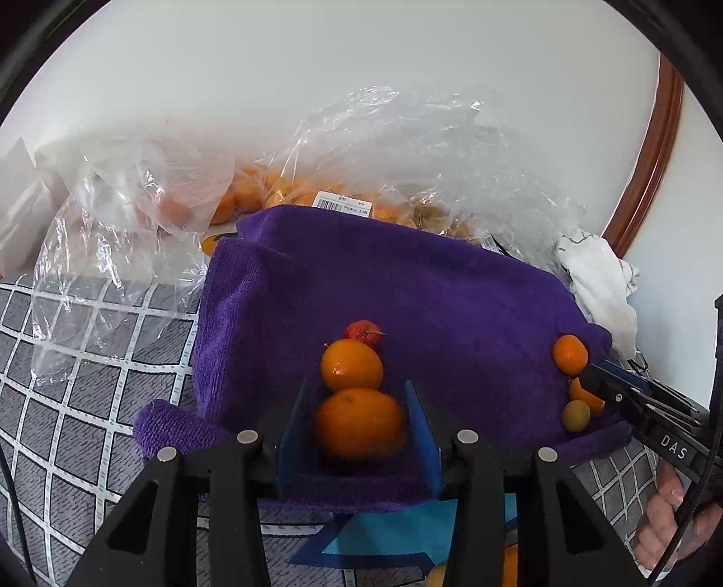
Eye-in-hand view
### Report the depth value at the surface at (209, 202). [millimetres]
181 millimeters

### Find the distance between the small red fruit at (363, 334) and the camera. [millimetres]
160 millimeters

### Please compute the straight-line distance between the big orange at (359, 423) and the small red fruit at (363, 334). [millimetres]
64 millimeters

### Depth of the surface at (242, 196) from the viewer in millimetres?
254 millimeters

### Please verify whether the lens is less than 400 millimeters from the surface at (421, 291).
yes

